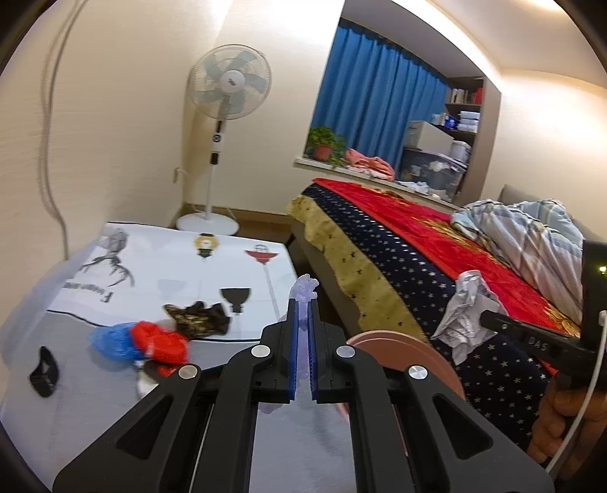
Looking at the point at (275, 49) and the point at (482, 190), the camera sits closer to the point at (275, 49).
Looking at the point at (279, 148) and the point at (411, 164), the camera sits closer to the point at (279, 148).
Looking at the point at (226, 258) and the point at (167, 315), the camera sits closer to the point at (167, 315).
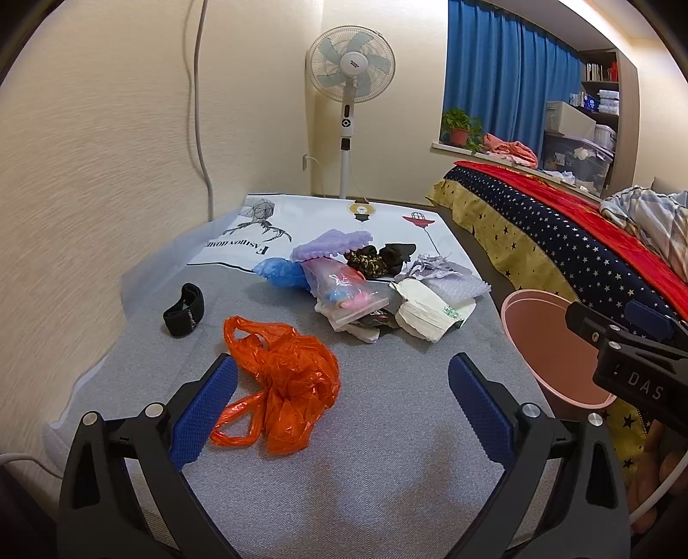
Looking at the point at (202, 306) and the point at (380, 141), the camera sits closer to the point at (202, 306).
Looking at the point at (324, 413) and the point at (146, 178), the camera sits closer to the point at (324, 413).
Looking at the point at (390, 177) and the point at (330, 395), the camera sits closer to the point at (330, 395).
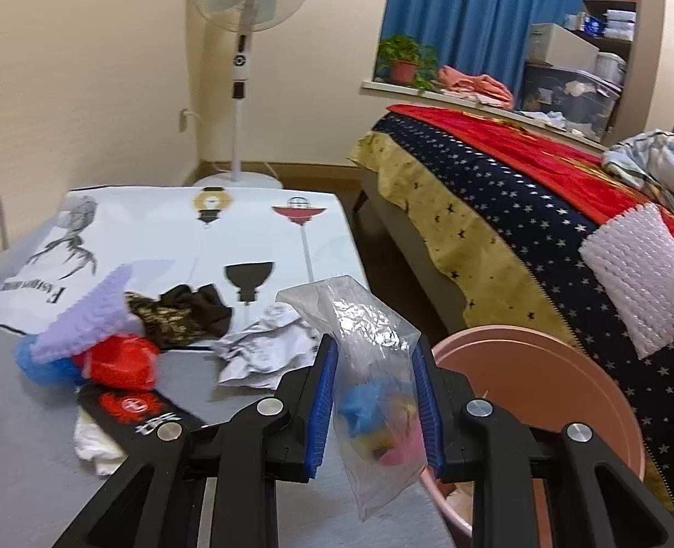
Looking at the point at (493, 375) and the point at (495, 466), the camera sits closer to the point at (495, 466).
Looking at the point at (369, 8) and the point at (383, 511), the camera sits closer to the point at (383, 511).
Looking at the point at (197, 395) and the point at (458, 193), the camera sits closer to the point at (197, 395).
